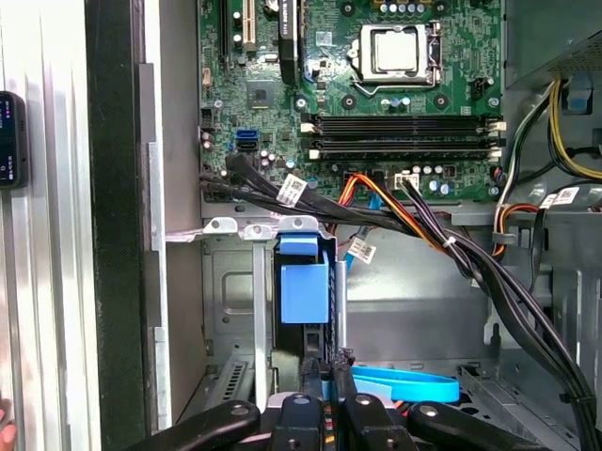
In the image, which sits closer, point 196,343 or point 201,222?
point 196,343

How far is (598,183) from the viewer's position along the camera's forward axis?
27.0 centimetres

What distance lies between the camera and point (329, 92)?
11.78 inches

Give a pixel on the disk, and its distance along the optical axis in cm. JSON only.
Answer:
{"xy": [305, 291], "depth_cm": 16.2}

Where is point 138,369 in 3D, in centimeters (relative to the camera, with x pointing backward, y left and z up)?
(-14.8, 6.5, -5.6)

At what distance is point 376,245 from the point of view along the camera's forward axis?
322mm

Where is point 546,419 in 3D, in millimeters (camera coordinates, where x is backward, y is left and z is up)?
(-246, -165, -127)

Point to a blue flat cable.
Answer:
(405,383)

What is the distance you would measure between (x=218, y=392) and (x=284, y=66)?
226 mm

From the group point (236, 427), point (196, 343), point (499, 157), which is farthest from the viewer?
point (499, 157)

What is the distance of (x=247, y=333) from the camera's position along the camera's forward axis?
0.319 m

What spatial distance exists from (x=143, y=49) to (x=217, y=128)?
0.150 meters

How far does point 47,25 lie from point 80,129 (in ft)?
0.297

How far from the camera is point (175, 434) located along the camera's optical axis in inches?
3.70

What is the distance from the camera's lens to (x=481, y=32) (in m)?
0.300

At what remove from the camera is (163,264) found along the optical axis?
0.153m

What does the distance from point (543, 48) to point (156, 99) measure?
0.881 ft

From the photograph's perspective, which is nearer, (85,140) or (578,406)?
(578,406)

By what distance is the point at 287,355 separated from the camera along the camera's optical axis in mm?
171
